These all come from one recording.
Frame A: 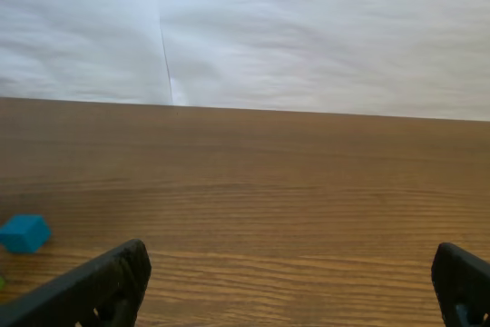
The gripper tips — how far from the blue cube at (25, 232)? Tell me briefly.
roughly 32.3 centimetres
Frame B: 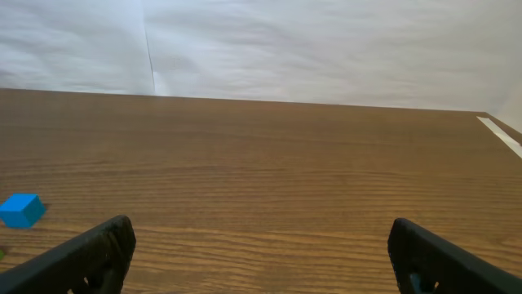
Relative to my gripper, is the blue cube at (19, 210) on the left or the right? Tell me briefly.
Left!
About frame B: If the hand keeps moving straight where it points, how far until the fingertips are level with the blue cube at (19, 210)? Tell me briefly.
It's 14.4 centimetres.
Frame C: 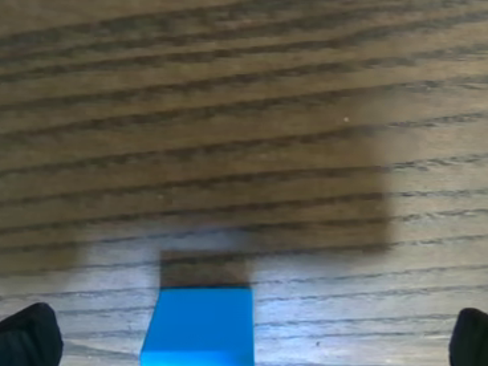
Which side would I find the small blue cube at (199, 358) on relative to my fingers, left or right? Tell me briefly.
Confirmed: left.
